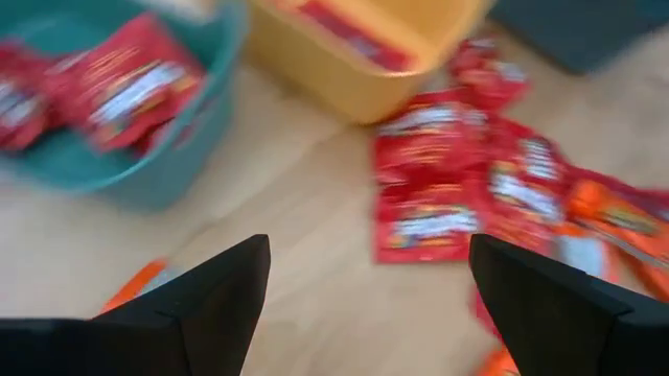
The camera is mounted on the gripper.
How far forward along the gripper's pointing direction does the orange bin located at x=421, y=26 sit relative to the gripper's fingertips? Measure in cm. 23.9
by how far is the orange bin above or below the gripper axis in the wrist cam image
Measure in cm. Positive means up. 9.1
To get my fingers lined up with the orange bin, which way and how far do I move sideways? Measure in cm. Positive means left. -6.5
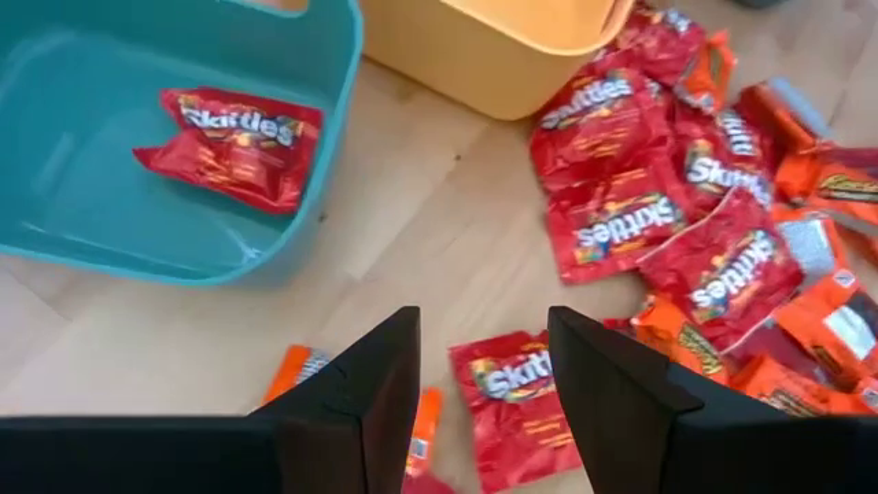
How far forward along the gripper's pointing direction does the yellow bin located at x=495, y=52 sit relative to the gripper's fingertips? Measure in cm. 12.9
by how far is the yellow bin located at x=495, y=52 above or below the gripper axis in the wrist cam image
Measure in cm. Count up as positive. 7.2
To get my fingers lined up with the red candy packet located at x=242, y=151, which way and how far do I move sideways? Measure in cm. Count left as positive. 11.2
